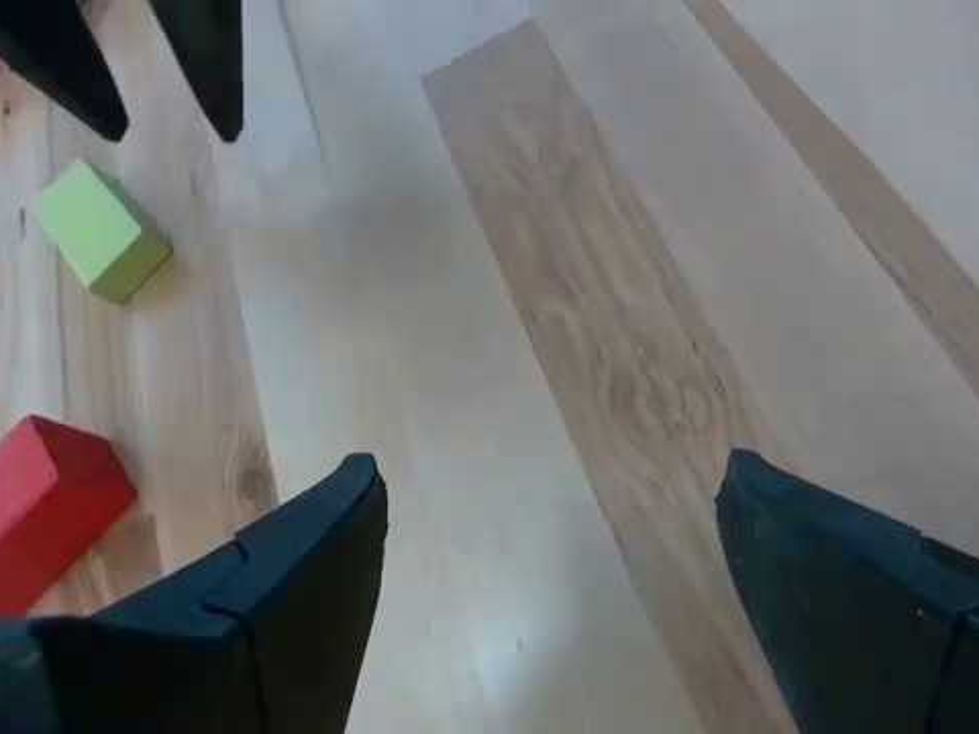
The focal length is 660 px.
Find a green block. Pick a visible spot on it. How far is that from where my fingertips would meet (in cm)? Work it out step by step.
Where the fingertips would meet: at (550, 488), depth ≈ 11.0 cm
Green block: at (98, 231), depth ≈ 24.5 cm
Forward = object depth - fingertip depth = 24.5 - 11.0 = 13.5 cm
Right of the fingertips ≈ -15.6 cm
Down from the fingertips ≈ -7.2 cm
Straight-line distance = √(forward² + right² + down²) = √(13.5² + (-15.6)² + (-7.2)²) = 21.9 cm
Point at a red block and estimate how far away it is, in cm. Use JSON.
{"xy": [11, 516], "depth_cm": 19.0}
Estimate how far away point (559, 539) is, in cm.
17.2
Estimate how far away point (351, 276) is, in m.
0.217
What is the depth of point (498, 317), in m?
0.197
